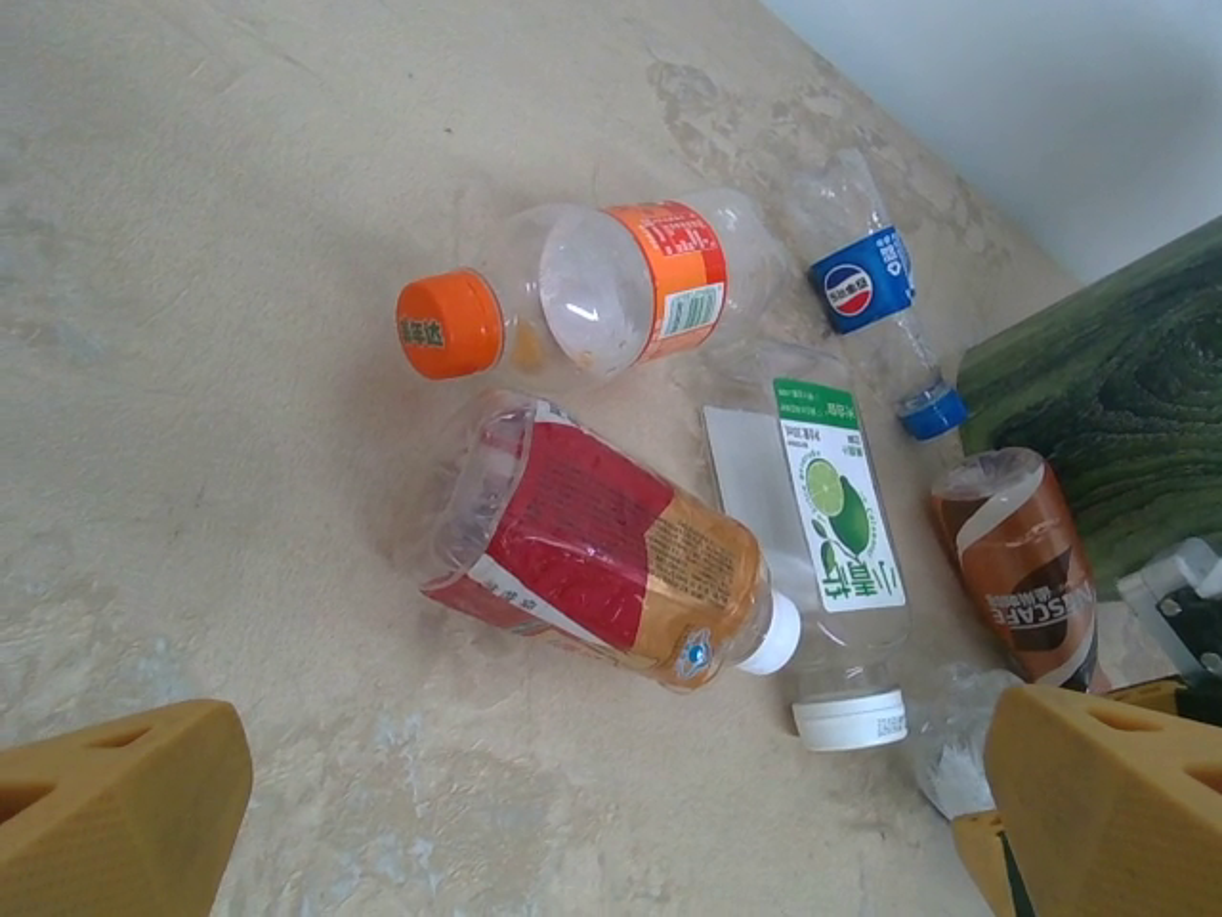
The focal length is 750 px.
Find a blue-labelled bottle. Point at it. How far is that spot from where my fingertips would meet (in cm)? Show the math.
Where the fingertips would meet: pixel (609, 725), depth ≈ 9.4 cm
Blue-labelled bottle: pixel (842, 230), depth ≈ 38.8 cm
Ahead = object depth − fingertip depth = 38.8 − 9.4 = 29.4 cm
Right of the fingertips ≈ 12.5 cm
Down from the fingertips ≈ -15.1 cm
Straight-line distance = √(ahead² + right² + down²) = √(29.4² + 12.5² + (-15.1)²) = 35.3 cm
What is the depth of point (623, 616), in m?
0.204
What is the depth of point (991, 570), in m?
0.370
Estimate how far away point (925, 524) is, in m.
0.402
